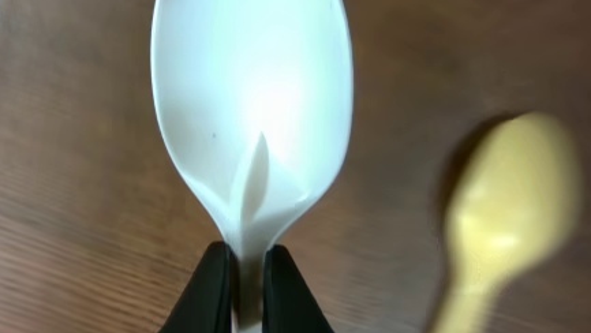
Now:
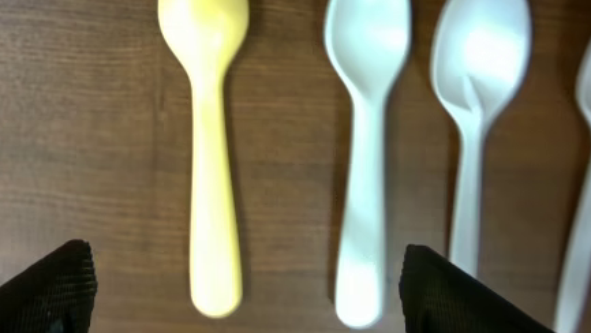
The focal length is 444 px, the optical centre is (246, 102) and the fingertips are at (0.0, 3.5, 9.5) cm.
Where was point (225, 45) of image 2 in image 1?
[519, 249]
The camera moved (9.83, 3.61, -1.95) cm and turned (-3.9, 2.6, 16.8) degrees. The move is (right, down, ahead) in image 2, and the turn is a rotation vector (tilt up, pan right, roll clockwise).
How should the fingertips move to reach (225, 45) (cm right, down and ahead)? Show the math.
In image 1: (519, 249)
Lens distortion: small
With the camera's turn undone = (519, 249) rotated by (3.9, -2.6, -16.8) degrees = (514, 135)
Disparity in x = 514 - 225 = 289 px
Pixels from centre = 514 - 246 = 268 px
Depth = (focal length · move right - pixels from centre · move ahead) / disparity = (444 · 9.83 - 268 · (-1.95)) / 289 = (4364.52 - (-522.6)) / 289 = 4887.12 / 289 = 16.9 cm
Right of the camera = (x - centre x) · depth / focal length = (225 - 246) · 16.9 / 444 = -0.8 cm
Down from the camera = (y - centre y) · depth / focal length = (45 - 102) · 16.9 / 444 = -2.2 cm
Offset = (right, down, depth) - fingertips = (-0.8, -2.2, 16.9) - (0.0, 3.5, 9.5) = (-0.8, -5.7, 7.4) cm
Would the fingertips close on that exact spot? no
